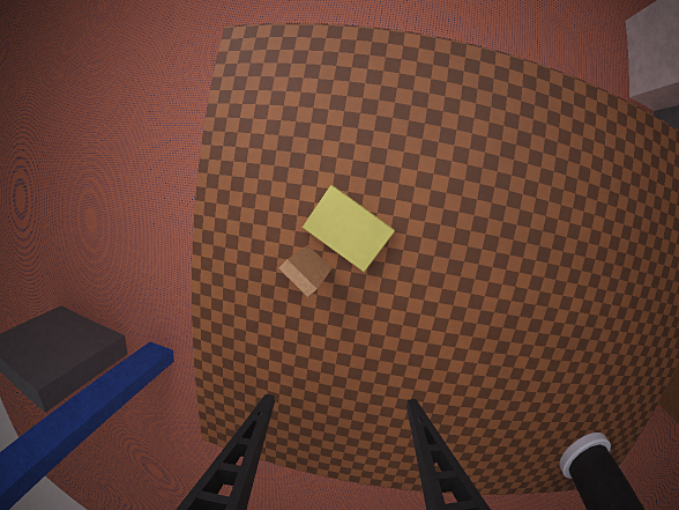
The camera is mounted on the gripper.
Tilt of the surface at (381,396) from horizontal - 0°
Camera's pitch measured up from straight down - 15°
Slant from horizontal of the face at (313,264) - 90°
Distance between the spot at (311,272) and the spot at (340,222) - 0.06 metres
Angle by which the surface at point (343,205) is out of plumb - 89°
